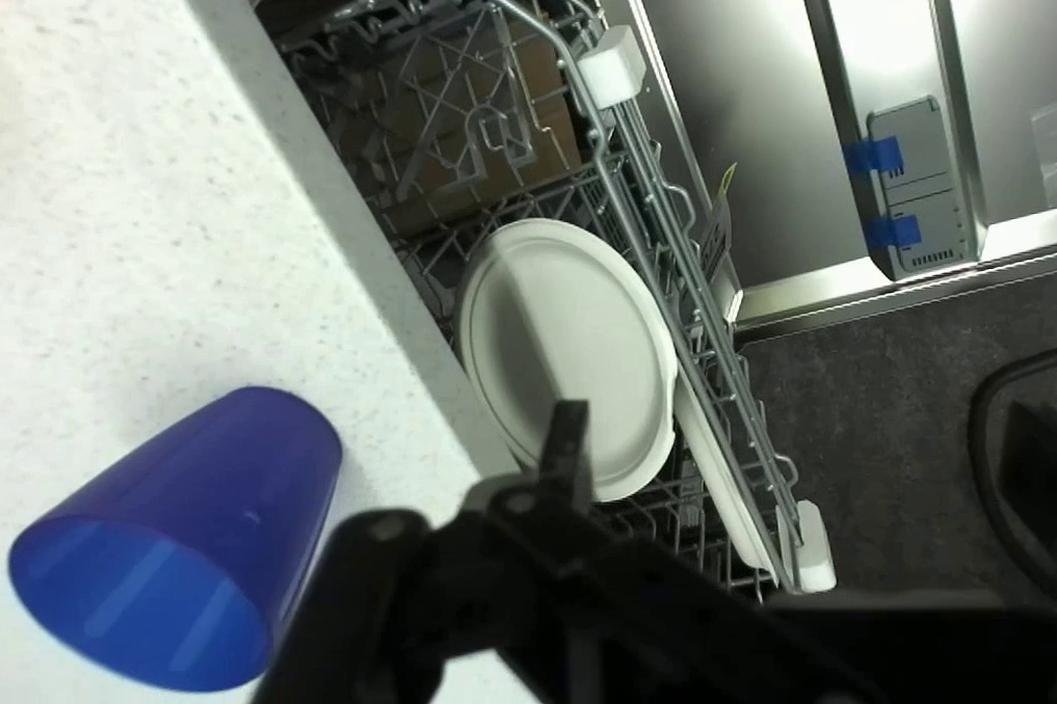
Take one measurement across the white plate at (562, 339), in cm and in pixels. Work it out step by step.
Real span ≈ 17.4 cm
Edge pixels: (496, 230), (647, 483)
Span in the image = √((647 - 496)² + (483 - 230)²) = 295 px
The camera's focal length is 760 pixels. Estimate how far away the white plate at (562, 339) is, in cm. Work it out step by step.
Distance = focal length × real span / span in the image = 760 × 17.4 / 295 = 44.8 cm
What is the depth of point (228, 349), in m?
0.273
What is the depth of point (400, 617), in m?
0.092
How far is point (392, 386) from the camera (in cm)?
27.3
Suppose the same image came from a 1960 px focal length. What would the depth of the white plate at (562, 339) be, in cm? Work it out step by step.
Distance = focal length × real span / span in the image = 1960 × 17.4 / 295 = 115.6 cm
